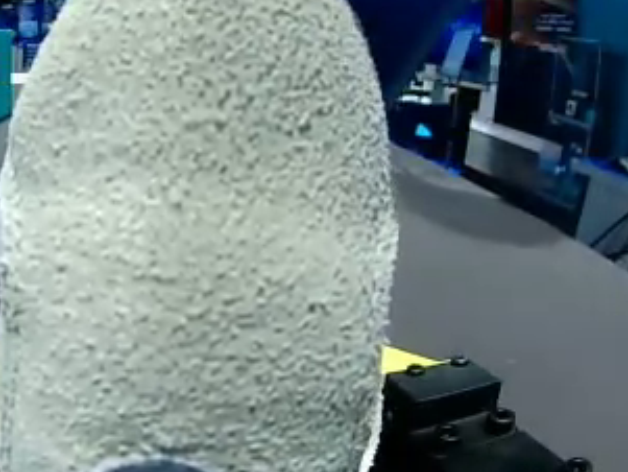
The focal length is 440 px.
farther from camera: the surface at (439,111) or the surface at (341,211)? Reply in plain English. Of the surface at (439,111) and the surface at (341,211), the one sitting further away is the surface at (439,111).
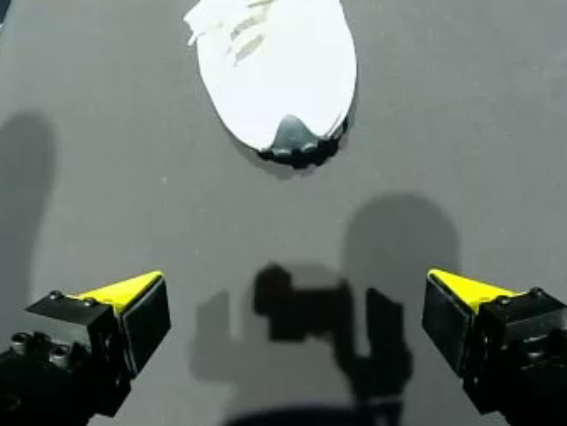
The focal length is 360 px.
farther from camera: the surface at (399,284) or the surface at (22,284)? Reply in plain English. Of the surface at (399,284) and the surface at (22,284), the one sitting further away is the surface at (22,284).
